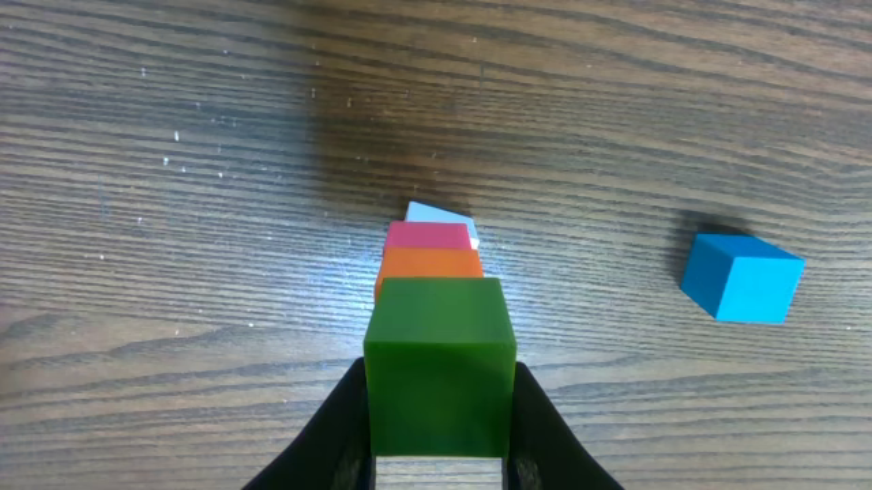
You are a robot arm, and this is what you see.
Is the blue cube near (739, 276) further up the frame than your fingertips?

Yes.

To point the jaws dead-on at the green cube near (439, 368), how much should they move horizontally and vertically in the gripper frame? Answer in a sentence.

0.1 centimeters to the right and 2.0 centimeters up should do it.

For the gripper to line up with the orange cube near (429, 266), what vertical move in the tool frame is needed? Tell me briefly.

Just 1.7 centimeters up.

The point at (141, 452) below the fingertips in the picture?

Yes.

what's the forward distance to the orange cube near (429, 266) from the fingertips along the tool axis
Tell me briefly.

Estimated 2.4 centimeters.

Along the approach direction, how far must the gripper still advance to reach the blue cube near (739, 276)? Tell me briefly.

Looks like 6.4 centimeters.

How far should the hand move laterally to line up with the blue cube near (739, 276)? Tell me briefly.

Maybe 10.8 centimeters to the right.

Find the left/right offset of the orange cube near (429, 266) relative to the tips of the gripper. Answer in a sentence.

My estimate is 0.2 centimeters to the left.

